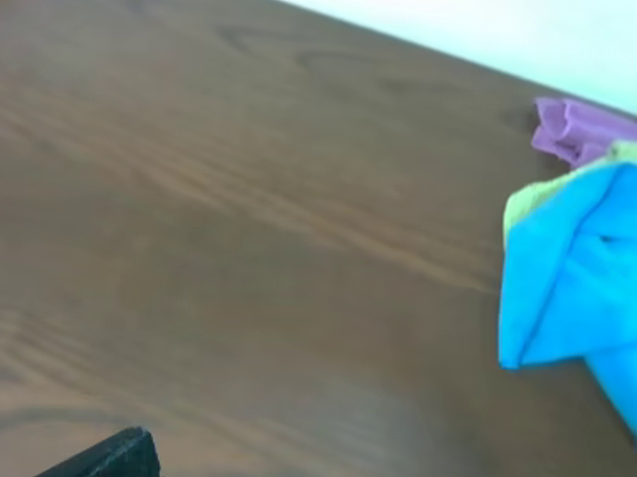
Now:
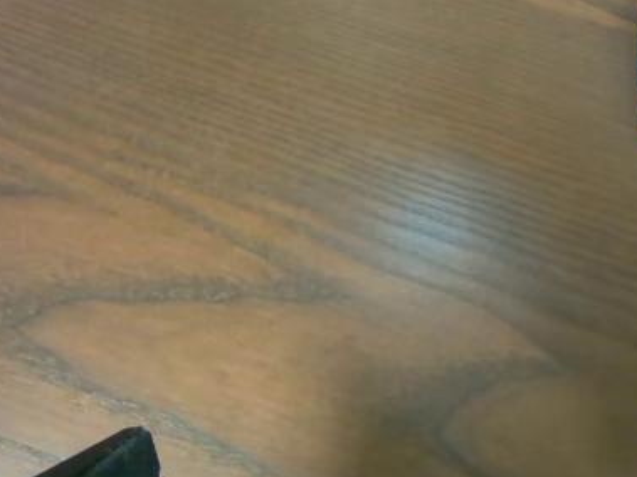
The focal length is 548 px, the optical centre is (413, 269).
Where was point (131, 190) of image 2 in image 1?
[190, 417]
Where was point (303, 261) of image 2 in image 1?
[290, 460]
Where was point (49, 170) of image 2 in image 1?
[141, 405]
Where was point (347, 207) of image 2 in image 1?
[316, 424]
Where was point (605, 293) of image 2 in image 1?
[469, 475]
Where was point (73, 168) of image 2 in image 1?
[155, 403]
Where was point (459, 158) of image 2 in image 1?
[385, 389]
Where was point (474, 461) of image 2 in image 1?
out of view
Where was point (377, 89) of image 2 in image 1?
[336, 344]
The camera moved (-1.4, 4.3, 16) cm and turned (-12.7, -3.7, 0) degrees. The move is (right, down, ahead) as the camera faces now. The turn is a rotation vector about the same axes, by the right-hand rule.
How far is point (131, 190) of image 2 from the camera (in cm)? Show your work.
In image 1: (190, 417)
Lens distortion: small
Corrected for the turn = (190, 417) rotated by (12.7, 3.7, 0) degrees = (237, 290)
Disparity in x = 237 - 131 = 106 px
Pixels from centre = 237 - 413 = -176 px
Depth = (focal length · move right - pixels from centre · move ahead) / disparity = (548 · (-1.4) - (-176) · 16) / 106 = (-767.2 - (-2816)) / 106 = 2048.8 / 106 = 19.3 cm
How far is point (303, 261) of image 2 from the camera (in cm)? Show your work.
In image 1: (290, 460)
Lens distortion: small
Corrected for the turn = (290, 460) rotated by (12.7, 3.7, 0) degrees = (332, 330)
Disparity in y = 330 - 261 = 69 px
Pixels from centre = 330 - 269 = 61 px
Depth = (focal length · move down - pixels from centre · move ahead) / disparity = (548 · 4.3 - 61 · 16) / 69 = (2356.4 - 976) / 69 = 1380.4 / 69 = 20.0 cm
